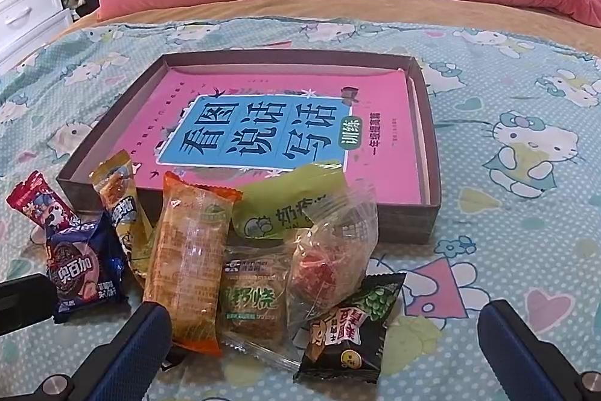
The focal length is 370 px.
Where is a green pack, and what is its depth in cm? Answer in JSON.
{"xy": [289, 206], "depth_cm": 22.4}
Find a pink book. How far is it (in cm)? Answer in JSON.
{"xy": [283, 131], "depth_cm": 32.9}
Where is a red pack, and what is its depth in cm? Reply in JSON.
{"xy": [39, 206], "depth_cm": 22.0}
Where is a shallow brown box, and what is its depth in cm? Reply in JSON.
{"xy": [428, 149], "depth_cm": 28.6}
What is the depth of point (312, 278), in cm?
18.1
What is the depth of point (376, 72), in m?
0.393
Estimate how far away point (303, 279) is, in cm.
18.4
